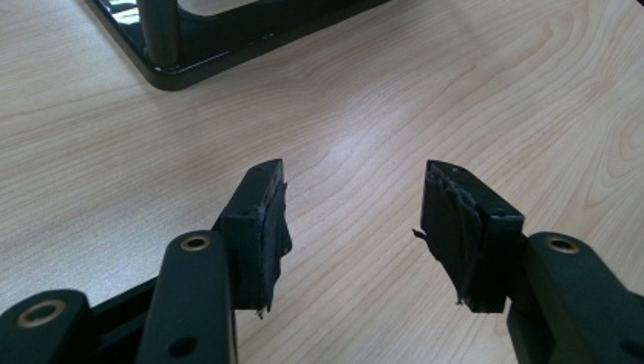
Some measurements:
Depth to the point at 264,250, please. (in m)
0.075

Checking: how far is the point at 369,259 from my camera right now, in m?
0.169

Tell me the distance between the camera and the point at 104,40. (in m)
0.179

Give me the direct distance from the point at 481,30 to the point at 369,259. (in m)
0.236

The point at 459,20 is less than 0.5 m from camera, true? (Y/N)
Y

